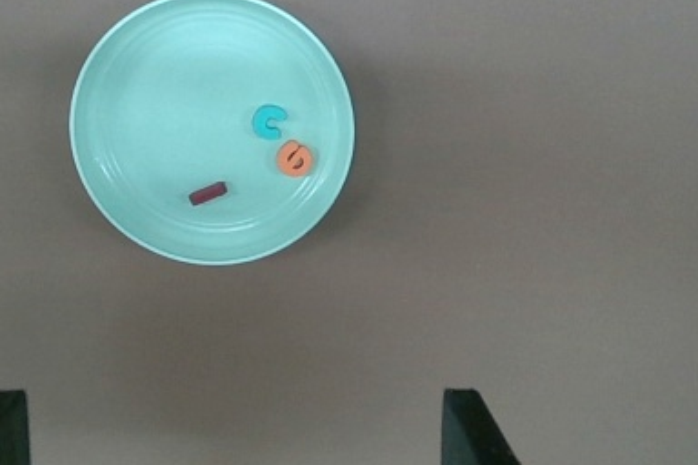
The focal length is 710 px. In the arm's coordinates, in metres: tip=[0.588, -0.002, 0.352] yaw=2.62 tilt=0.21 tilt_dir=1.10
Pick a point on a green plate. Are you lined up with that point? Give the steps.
Green plate: at (169, 89)
Where the gripper would land: (260, 79)
Error right in the picture ≈ -0.065 m
Error up in the picture ≈ -0.006 m
Picture right, in the arm's axes = (cos(yaw), sin(yaw)) = (cos(2.62), sin(2.62)) = (-0.867, 0.498)
Picture up, in the arm's axes = (-sin(yaw), cos(yaw)) = (-0.498, -0.867)
Move = error right × picture right + error up × picture up = -0.065 × (-0.867, 0.498) + (-0.006) × (-0.498, -0.867) = (0.059, -0.027) m
New position = tip + move = (0.588, -0.002) + (0.059, -0.027) = (0.647, -0.029) m
Length of the move = √(0.059² + (-0.027)²) = 0.065 m
Lined up (within 0.02 m)? 0.065 ≥ 0.02, so no
